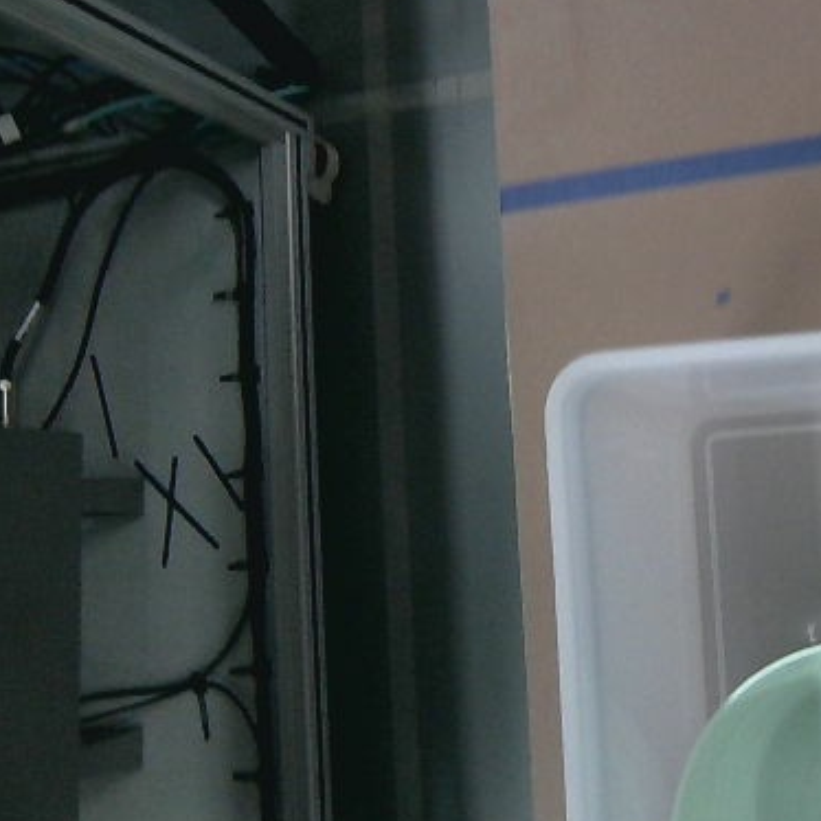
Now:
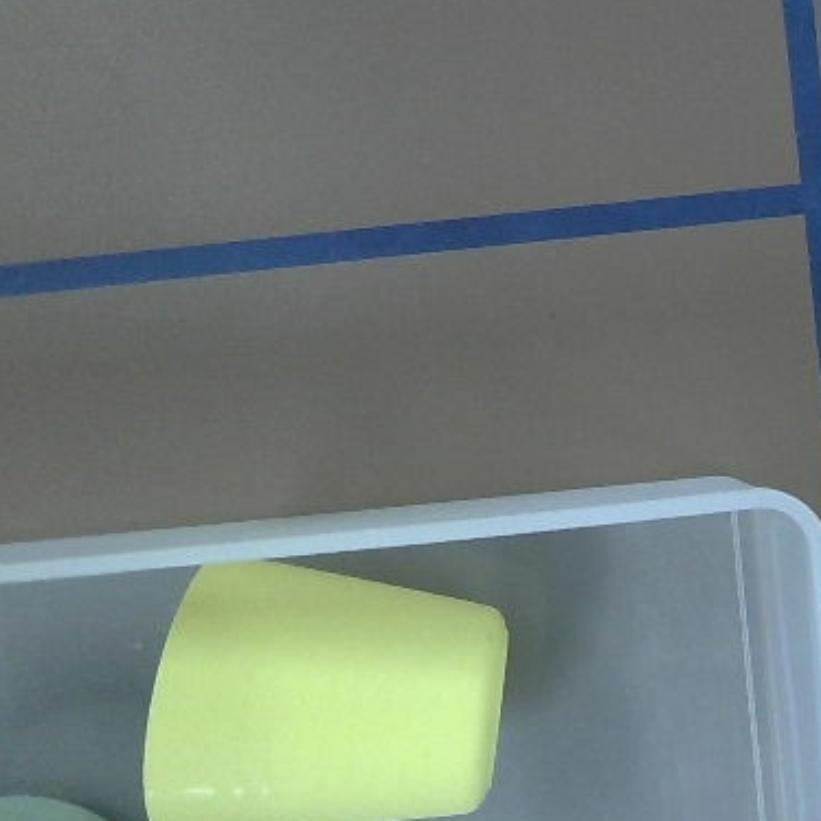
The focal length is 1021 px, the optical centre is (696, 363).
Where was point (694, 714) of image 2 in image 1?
out of view
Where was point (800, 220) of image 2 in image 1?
out of view
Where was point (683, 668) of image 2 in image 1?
out of view
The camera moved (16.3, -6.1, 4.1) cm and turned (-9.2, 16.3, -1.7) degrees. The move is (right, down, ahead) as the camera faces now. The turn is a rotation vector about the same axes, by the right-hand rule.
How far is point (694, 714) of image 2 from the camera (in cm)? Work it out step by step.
In image 1: out of view, so can't triangulate
Depth ≈ 32.9 cm
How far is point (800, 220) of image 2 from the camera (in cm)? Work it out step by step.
In image 1: out of view, so can't triangulate
Depth ≈ 32.9 cm
